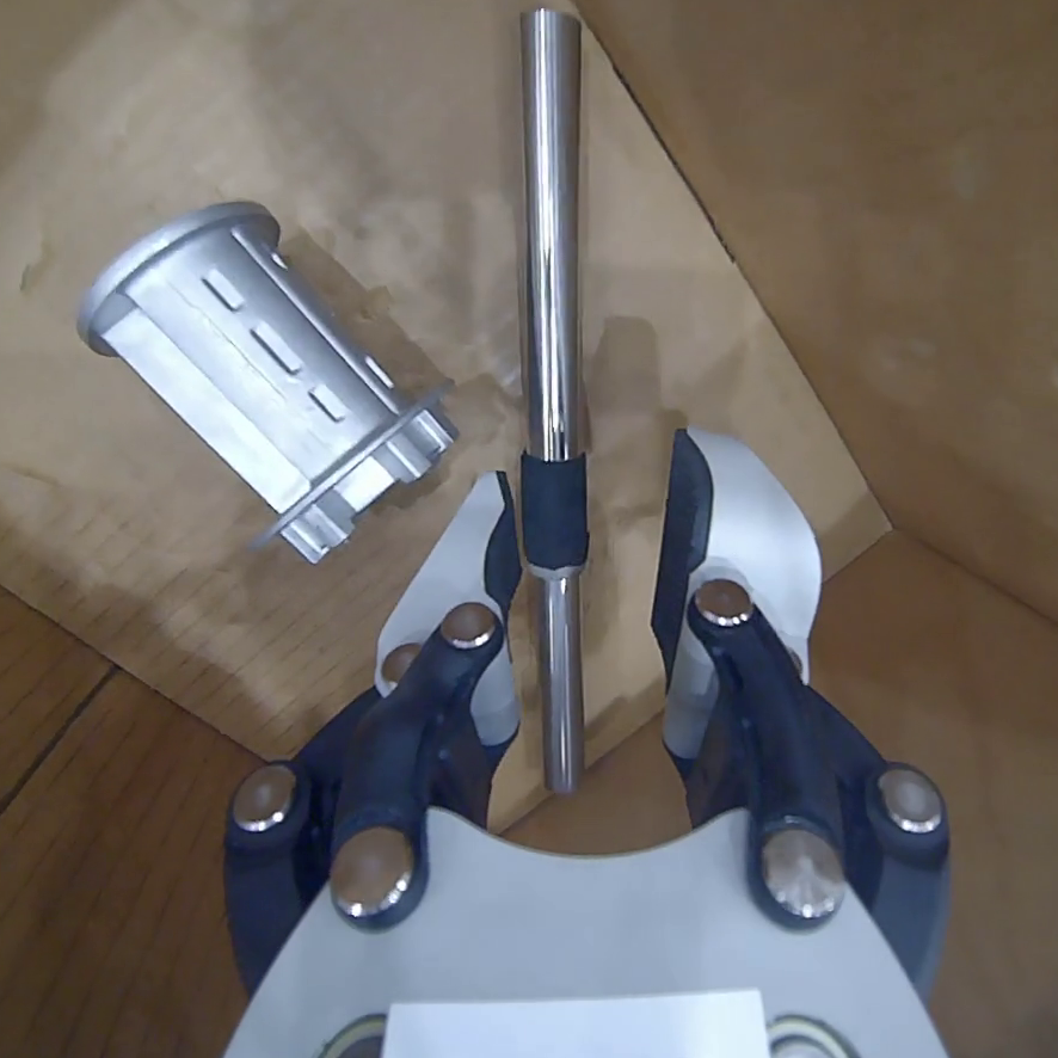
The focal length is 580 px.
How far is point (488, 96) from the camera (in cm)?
14.8
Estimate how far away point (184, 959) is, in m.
0.130
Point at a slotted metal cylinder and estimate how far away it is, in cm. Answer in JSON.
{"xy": [252, 373], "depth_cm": 11.8}
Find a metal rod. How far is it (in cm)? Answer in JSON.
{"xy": [553, 239], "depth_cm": 14.4}
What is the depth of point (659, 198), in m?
0.165
